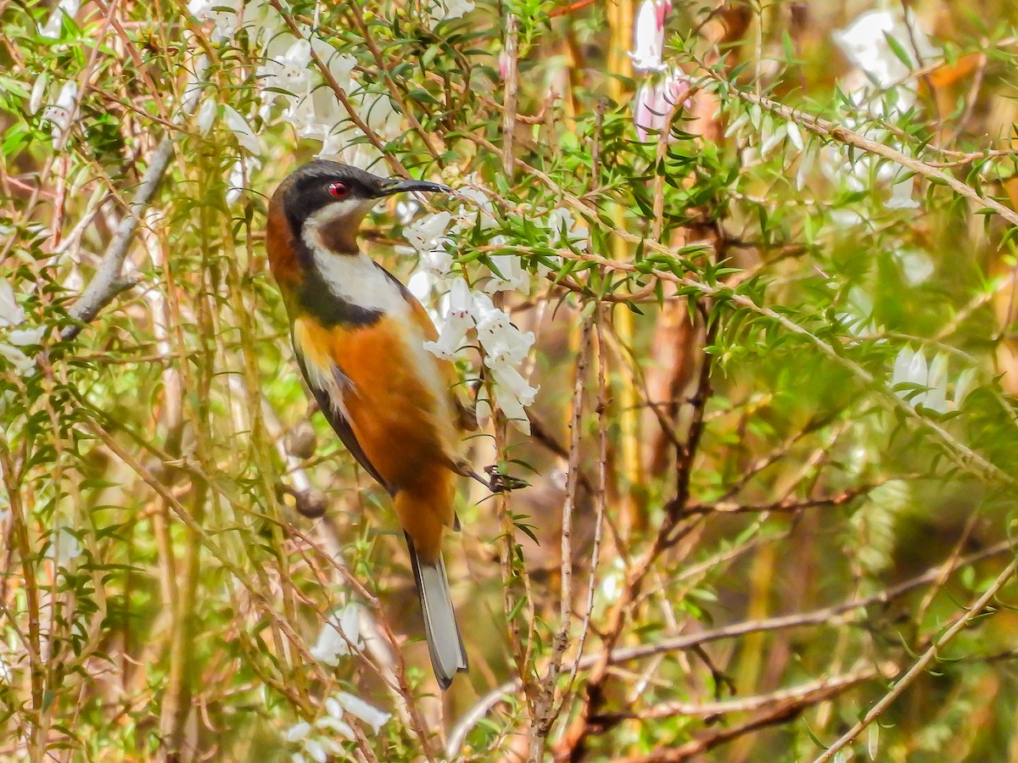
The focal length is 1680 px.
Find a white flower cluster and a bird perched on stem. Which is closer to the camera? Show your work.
White flower cluster: pixel (480, 301), depth ≈ 37.0 cm
Bird perched on stem: pixel (376, 368), depth ≈ 46.4 cm
Depths: 37.0 < 46.4
Answer: white flower cluster
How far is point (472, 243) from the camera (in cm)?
35.0
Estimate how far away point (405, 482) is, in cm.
47.7
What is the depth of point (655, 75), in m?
0.416
